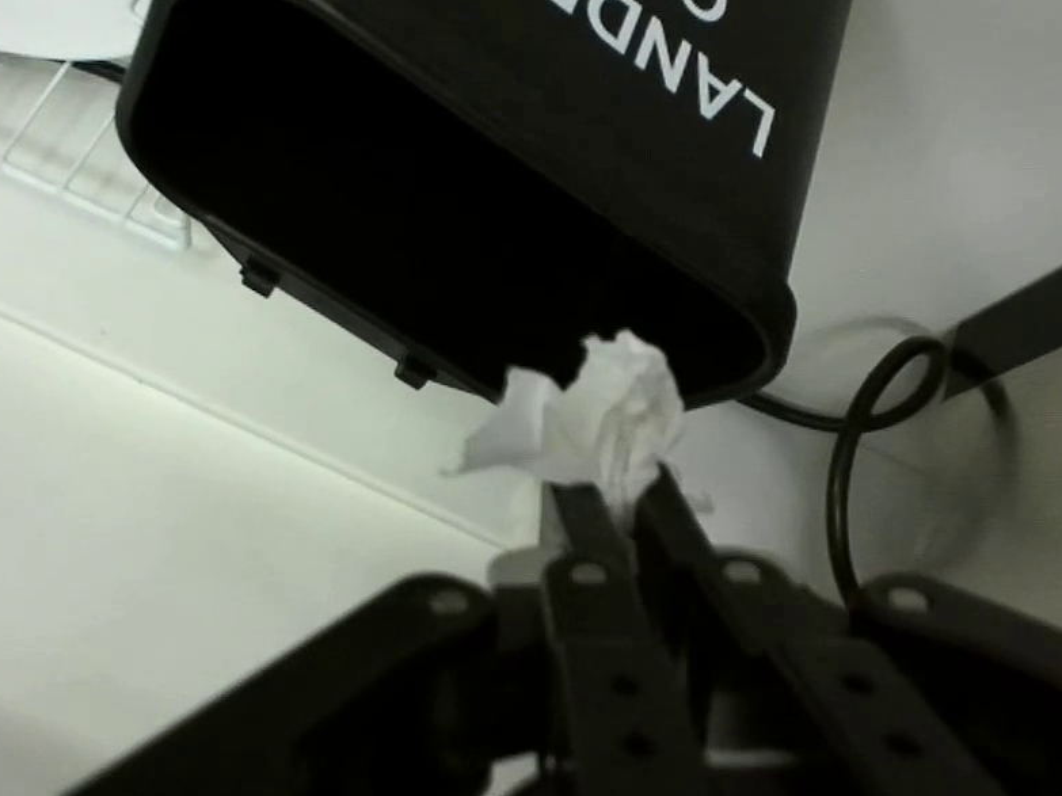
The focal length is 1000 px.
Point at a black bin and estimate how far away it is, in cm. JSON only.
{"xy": [742, 15], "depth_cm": 28.2}
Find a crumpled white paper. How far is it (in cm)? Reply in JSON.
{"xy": [612, 406], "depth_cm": 16.2}
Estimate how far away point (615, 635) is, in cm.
11.0
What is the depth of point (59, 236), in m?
0.534
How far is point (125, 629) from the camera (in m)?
0.502
